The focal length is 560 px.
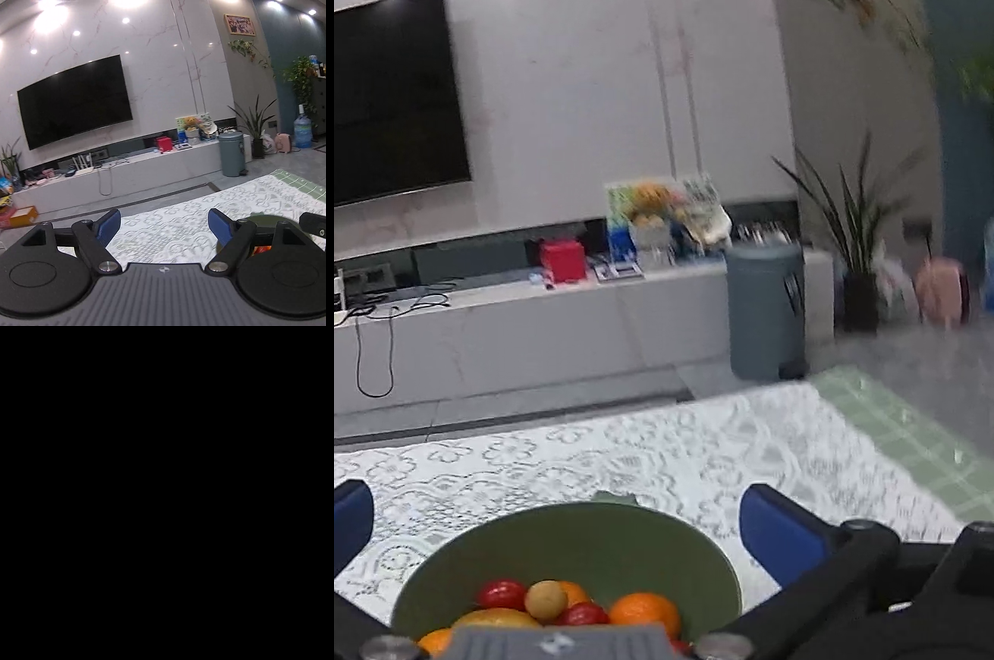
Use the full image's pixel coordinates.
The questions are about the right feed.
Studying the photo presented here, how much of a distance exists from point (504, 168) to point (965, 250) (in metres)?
2.06

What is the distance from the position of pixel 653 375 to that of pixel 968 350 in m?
1.17

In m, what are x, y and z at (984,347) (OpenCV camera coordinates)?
(1.217, 0.051, 1.895)

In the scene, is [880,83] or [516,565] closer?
[516,565]

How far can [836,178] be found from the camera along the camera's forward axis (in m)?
2.17

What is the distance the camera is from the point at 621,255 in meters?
2.04

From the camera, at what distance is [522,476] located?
56.5cm

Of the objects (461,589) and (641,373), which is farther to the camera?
(641,373)

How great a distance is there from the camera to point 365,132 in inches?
64.85

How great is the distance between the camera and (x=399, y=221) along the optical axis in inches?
72.67

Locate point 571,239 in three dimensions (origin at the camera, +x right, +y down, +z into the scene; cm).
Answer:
(-33.6, -33.4, 205.4)

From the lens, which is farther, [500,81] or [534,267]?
[534,267]

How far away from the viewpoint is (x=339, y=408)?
1709mm

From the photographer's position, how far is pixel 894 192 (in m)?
2.26

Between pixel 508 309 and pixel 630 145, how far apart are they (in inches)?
29.21

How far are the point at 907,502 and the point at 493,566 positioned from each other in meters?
0.36

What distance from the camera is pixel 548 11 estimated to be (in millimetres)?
1765

